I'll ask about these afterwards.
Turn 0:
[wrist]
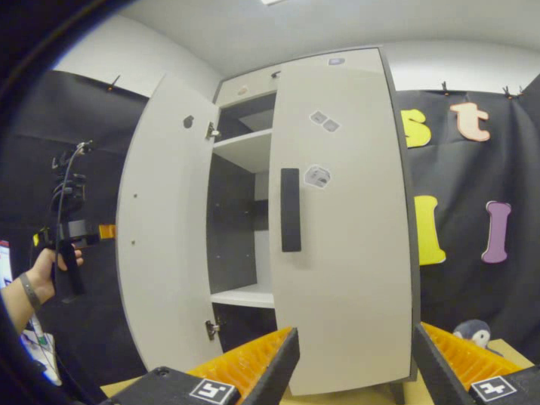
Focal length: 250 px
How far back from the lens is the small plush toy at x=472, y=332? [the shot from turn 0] 34.2 centimetres
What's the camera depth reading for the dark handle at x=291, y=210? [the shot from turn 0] 39.4 centimetres
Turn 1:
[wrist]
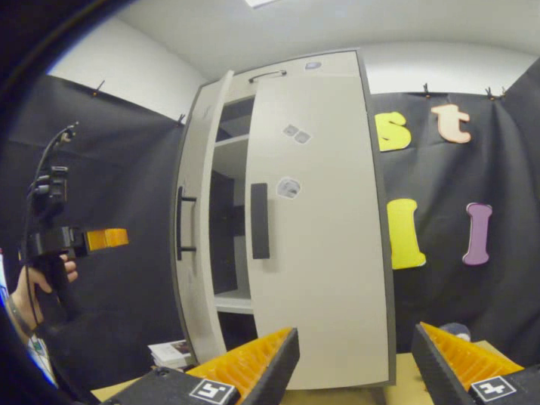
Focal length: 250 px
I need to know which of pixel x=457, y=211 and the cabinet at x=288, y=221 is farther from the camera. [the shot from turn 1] pixel x=457, y=211
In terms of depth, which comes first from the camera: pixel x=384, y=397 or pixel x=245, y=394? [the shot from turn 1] pixel x=245, y=394
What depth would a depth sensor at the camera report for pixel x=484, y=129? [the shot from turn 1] 72.7 centimetres
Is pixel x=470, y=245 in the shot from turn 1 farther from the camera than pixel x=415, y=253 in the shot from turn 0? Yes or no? yes
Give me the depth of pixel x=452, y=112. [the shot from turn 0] 80.5 centimetres
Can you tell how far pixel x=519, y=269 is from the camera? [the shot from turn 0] 51.9 centimetres
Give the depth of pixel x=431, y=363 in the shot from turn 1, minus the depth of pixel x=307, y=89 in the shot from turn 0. -39.5 centimetres
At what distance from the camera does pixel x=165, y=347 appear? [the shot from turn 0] 41.4 centimetres
